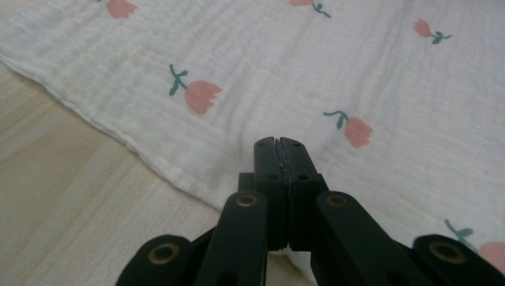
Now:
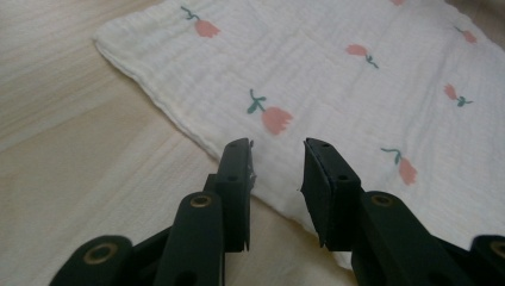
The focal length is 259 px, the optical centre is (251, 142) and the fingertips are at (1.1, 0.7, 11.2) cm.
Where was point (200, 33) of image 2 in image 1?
[114, 15]
